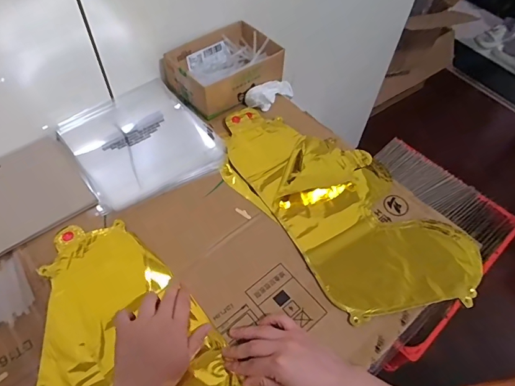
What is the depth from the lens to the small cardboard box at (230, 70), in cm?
68.4
